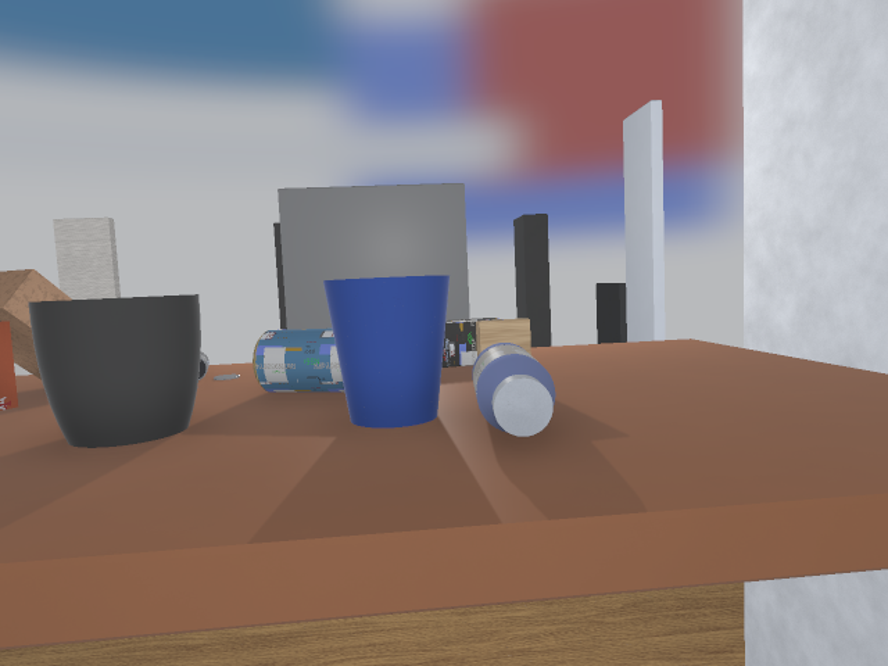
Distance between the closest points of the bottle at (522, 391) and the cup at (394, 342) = 21mm
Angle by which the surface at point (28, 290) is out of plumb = 1°
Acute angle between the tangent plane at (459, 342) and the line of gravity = 0°
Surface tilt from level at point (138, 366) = 83°
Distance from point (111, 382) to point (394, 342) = 161mm
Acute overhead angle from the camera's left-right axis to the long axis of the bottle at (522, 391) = 89°
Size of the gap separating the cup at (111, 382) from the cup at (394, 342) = 81mm
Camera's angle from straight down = 85°
